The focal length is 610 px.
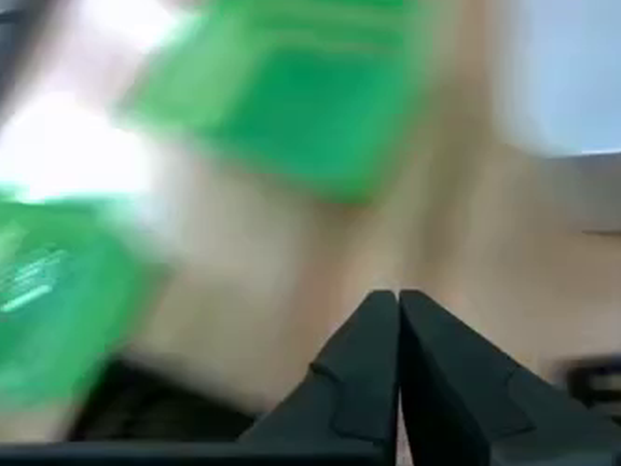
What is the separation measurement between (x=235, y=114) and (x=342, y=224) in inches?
4.23

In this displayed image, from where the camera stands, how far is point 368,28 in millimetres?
359

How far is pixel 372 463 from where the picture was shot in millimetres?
34

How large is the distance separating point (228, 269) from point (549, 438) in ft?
1.045

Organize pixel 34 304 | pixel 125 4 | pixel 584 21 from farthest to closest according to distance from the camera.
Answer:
pixel 125 4, pixel 34 304, pixel 584 21

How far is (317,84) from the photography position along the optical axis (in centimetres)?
39.7

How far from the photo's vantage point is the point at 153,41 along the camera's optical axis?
1.607ft

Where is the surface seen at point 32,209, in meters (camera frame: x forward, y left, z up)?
(0.392, 0.175, 0.015)

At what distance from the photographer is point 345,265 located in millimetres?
337

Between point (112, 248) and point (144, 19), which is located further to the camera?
point (144, 19)

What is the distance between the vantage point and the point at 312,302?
336 mm

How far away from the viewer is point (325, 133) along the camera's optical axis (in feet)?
1.246

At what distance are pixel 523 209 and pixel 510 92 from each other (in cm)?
7.7

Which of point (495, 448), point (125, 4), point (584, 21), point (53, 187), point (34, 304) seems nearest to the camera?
point (495, 448)

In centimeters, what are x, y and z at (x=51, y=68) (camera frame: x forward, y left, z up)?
(52.7, 22.2, 14.2)

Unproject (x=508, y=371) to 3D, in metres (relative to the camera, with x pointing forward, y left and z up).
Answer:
(0.072, -0.024, -0.017)

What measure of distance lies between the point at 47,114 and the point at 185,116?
15.7cm

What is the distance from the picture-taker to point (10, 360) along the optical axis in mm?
359

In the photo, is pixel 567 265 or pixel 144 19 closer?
pixel 567 265

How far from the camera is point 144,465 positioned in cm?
3.5

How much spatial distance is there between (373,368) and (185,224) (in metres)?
0.334

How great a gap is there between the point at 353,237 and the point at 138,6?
0.314m

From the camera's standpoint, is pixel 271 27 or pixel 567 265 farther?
pixel 271 27
